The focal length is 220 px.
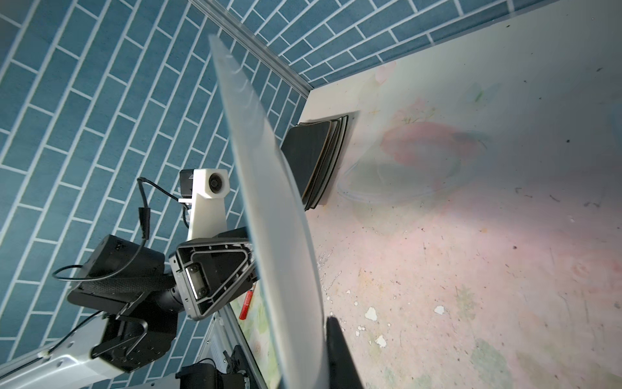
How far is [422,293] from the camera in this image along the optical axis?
11.60 inches

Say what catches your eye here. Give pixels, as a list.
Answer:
- plate [269,202]

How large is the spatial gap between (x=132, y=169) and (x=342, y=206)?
539mm

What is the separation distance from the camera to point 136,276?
0.221m

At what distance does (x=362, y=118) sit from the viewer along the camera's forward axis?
1.627 feet

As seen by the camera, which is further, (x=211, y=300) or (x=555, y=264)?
(x=555, y=264)

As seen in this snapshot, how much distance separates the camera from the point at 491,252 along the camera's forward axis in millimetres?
254

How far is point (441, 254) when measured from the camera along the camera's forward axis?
0.956 ft

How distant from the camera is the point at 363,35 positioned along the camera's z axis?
1.606 ft

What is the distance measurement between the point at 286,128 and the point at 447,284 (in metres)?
0.667

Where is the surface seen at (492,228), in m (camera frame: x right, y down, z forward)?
(0.209, 0.027, 0.260)

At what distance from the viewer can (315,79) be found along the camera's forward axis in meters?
0.722

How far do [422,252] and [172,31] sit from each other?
742 mm

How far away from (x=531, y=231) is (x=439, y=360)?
0.171 meters

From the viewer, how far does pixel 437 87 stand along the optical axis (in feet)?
1.238

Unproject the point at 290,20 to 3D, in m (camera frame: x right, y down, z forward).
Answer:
(-0.064, -0.420, 0.538)

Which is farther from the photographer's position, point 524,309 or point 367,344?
point 367,344

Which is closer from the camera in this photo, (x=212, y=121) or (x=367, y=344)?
(x=367, y=344)
